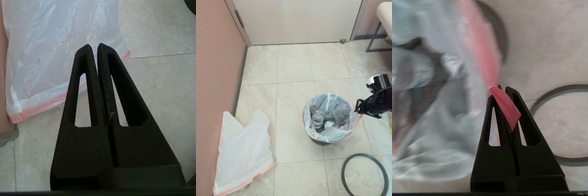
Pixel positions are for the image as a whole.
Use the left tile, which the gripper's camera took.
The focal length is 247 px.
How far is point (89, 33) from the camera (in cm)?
58.0
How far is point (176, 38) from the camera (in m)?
0.72
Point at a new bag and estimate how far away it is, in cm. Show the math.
Pixel: (55, 37)
Endpoints: (6, 33), (118, 26)
Apparent span = sqrt((118 - 6)**2 + (33 - 26)**2) = 112 px
True span ~ 27.2 cm
Distance = focal length * true span / apparent span = 247 * 27.2 / 112 = 60.0 cm
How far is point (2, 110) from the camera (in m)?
0.54
